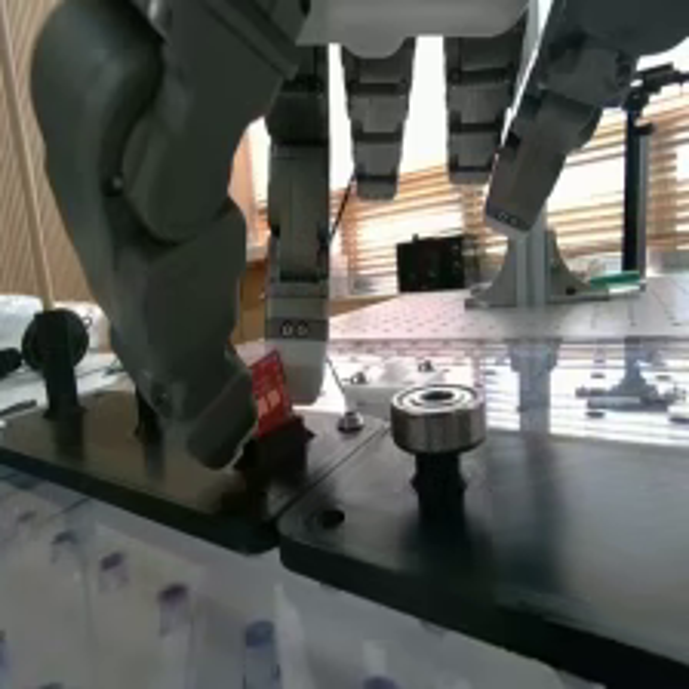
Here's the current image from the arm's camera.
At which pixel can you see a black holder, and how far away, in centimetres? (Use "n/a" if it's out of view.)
x=281, y=447, 13.5 centimetres
